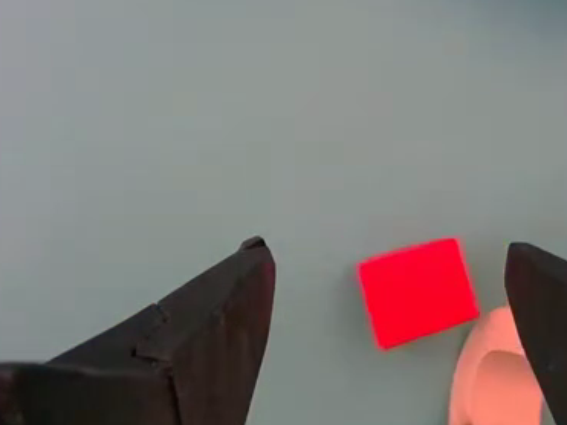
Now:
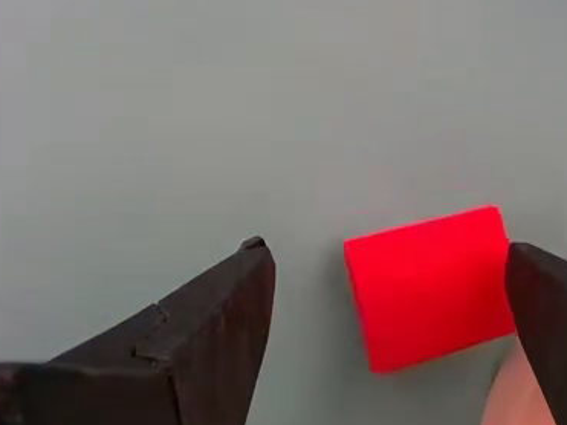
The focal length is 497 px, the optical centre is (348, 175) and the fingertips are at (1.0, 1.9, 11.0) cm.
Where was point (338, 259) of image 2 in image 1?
[349, 275]
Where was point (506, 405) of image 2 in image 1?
[465, 370]
